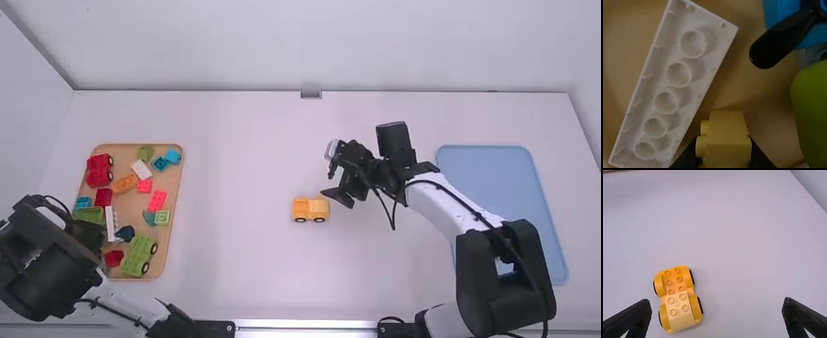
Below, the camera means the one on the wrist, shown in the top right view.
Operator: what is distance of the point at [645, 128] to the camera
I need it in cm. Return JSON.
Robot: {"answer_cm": 8.5}
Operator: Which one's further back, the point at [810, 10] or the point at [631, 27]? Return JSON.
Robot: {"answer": "point at [631, 27]"}
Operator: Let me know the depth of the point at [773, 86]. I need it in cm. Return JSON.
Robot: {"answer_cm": 9.2}
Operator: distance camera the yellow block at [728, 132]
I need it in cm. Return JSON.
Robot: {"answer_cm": 7.0}
